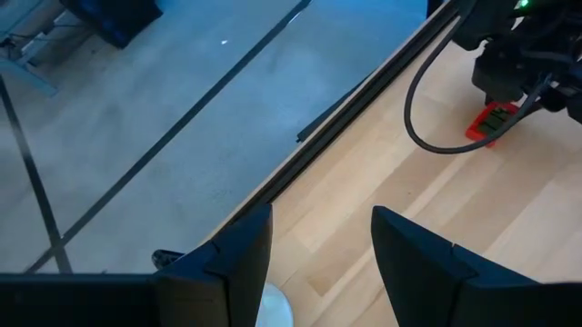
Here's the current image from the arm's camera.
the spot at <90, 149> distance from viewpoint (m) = 2.00
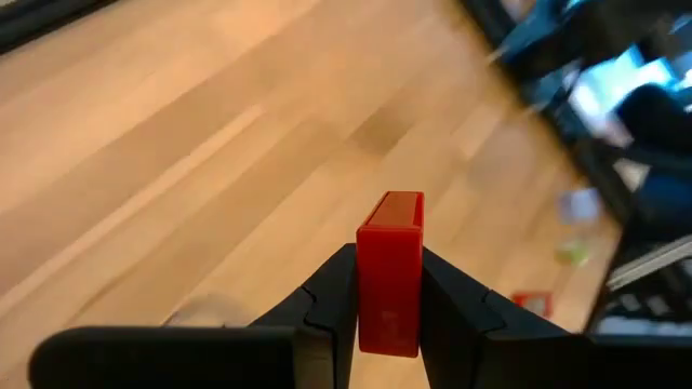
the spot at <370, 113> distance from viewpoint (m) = 0.43
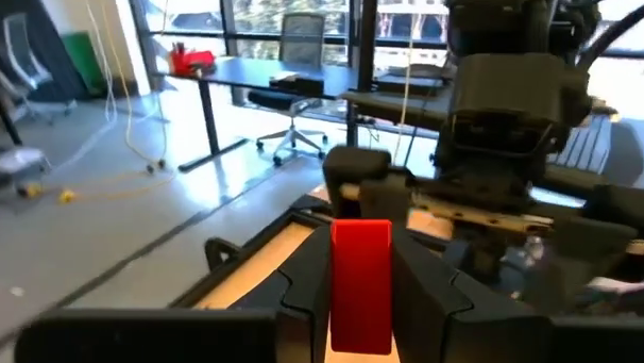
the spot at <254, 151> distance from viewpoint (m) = 3.18
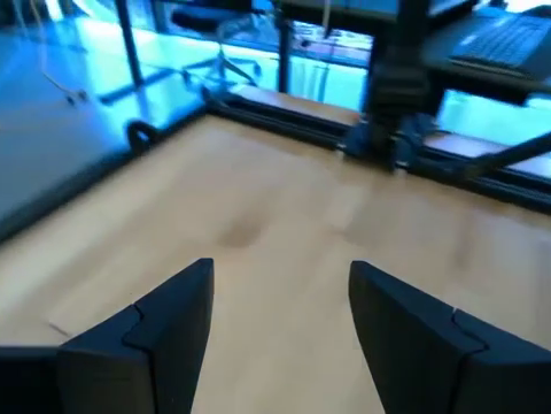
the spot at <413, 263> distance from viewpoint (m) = 0.49
